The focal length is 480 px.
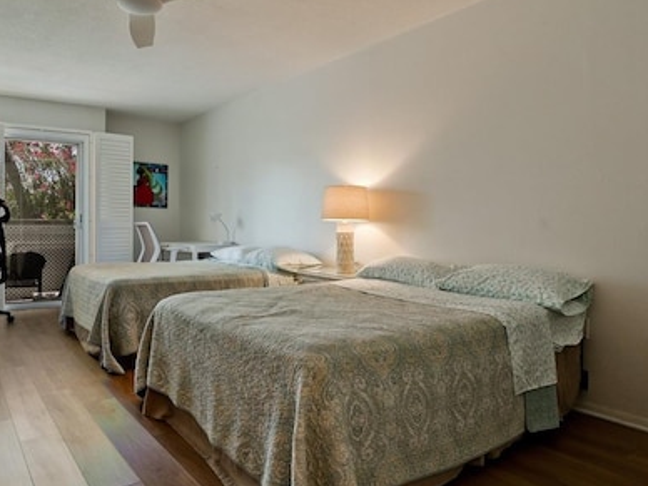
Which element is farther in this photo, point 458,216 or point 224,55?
point 224,55

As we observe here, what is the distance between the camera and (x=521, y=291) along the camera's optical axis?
2434 millimetres

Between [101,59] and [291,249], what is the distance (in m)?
2.30

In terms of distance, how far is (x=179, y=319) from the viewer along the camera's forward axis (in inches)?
85.0

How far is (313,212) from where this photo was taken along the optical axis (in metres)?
4.35

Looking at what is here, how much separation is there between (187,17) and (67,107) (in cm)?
301

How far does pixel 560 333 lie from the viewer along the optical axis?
2369 millimetres

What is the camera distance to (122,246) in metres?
5.62

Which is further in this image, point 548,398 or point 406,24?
point 406,24

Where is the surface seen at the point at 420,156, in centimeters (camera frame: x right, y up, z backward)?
(65, 61, -338)

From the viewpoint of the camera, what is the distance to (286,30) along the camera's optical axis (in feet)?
11.1

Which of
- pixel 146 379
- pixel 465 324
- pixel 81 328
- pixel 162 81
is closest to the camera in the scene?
pixel 465 324

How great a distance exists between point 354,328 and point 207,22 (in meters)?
2.46

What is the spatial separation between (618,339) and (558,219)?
658 millimetres

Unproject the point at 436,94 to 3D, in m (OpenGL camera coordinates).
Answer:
(0.74, 1.00, -3.27)

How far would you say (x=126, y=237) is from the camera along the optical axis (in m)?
5.64

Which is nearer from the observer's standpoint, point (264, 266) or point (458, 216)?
point (458, 216)

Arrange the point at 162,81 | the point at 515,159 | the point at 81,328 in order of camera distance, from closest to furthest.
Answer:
1. the point at 515,159
2. the point at 81,328
3. the point at 162,81

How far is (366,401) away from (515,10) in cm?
247

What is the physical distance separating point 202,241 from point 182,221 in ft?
2.10

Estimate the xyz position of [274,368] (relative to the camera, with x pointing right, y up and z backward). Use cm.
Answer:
(-17, -41, -157)

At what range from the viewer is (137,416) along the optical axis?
234 centimetres

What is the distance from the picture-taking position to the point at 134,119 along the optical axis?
6011 millimetres
